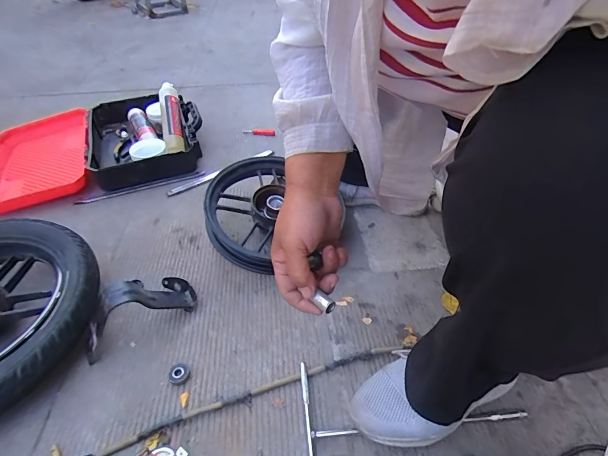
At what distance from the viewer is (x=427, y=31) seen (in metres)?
0.21

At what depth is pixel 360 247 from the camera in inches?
26.68

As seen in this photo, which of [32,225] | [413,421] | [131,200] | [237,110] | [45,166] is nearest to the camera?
[413,421]

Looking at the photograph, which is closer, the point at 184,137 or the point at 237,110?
the point at 184,137

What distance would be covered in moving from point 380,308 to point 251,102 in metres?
0.95

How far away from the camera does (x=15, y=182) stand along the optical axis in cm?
86.5

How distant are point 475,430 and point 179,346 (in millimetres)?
427

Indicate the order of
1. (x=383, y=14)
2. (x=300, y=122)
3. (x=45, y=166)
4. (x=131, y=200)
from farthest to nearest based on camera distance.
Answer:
(x=45, y=166) > (x=131, y=200) > (x=300, y=122) > (x=383, y=14)

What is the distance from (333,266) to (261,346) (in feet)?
0.75

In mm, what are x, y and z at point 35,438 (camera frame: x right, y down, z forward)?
(-343, 269, 445)

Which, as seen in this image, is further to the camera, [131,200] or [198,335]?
[131,200]

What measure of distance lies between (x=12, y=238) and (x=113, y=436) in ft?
1.30

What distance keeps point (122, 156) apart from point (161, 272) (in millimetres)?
454

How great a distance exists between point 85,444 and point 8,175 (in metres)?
0.73

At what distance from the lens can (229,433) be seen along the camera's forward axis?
0.45m

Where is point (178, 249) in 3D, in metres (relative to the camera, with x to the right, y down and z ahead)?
(-0.249, 0.044, 0.692)

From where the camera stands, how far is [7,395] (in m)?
0.44

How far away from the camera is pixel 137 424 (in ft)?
1.50

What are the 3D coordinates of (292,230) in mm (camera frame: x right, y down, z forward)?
(-12, 3, 338)

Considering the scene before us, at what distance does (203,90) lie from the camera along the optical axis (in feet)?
4.01

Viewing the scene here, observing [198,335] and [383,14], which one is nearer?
[383,14]

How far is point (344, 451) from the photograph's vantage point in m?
0.43

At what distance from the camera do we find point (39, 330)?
1.589ft
